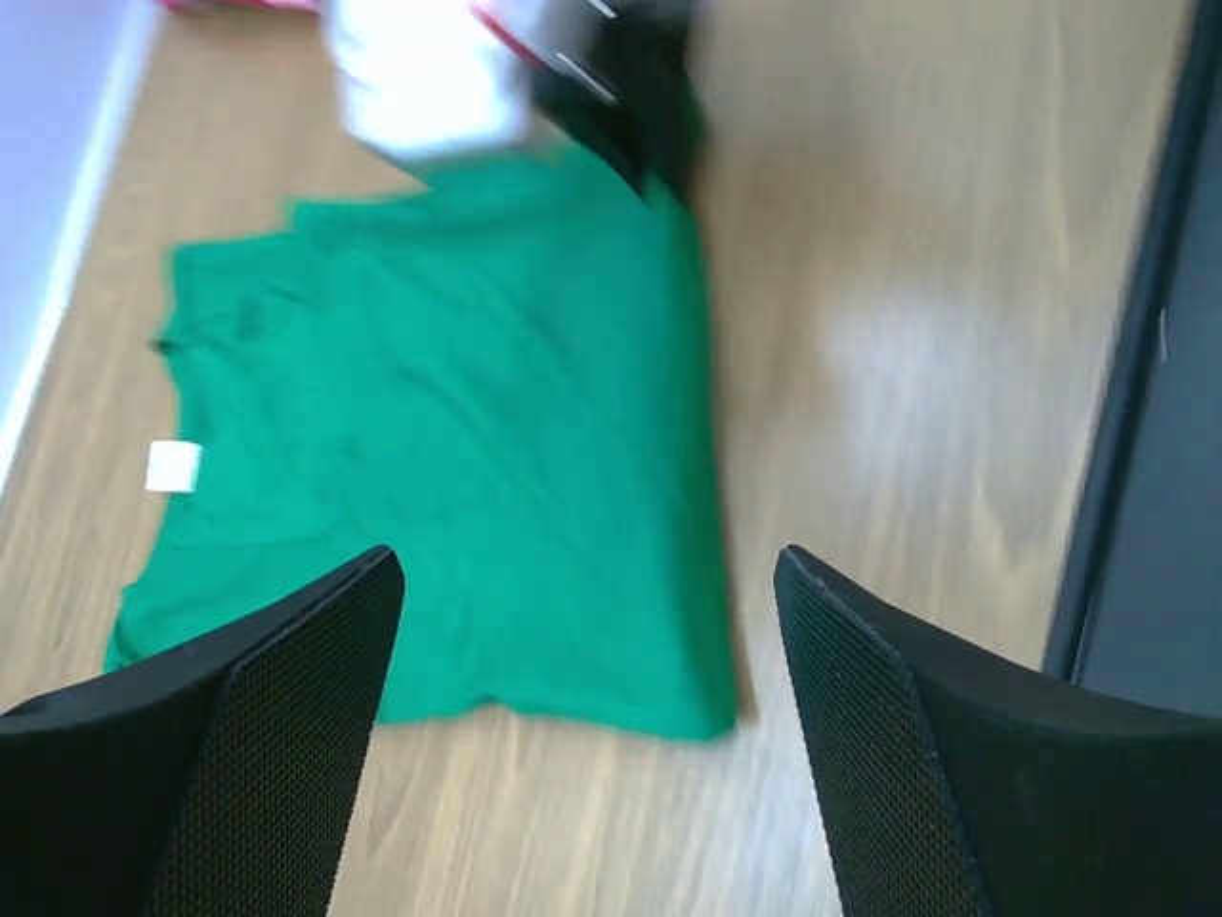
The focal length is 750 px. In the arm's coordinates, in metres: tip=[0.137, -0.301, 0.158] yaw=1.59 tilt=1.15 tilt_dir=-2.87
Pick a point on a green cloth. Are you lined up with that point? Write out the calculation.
Green cloth: at (455, 377)
Where the gripper would land if it went straight down: (796, 591)
Error right in the picture ≈ -0.158 m
Error up in the picture ≈ 0.105 m
Picture right, in the arm's axes = (cos(yaw), sin(yaw)) = (cos(1.59), sin(1.59)) = (-0.019, 1.000)
Picture up, in the arm's axes = (-sin(yaw), cos(yaw)) = (-1.000, -0.019)
Move = error right · picture right + error up · picture up = -0.158 · (-0.019, 1.000) + 0.105 · (-1.000, -0.019) = (-0.102, -0.160) m
New position = tip + move = (0.137, -0.301) + (-0.102, -0.160) = (0.035, -0.461) m
Length of the move = √((-0.102)² + (-0.160)²) = 0.190 m
Lined up (within 0.02 m)? 0.190 ≥ 0.02, so no
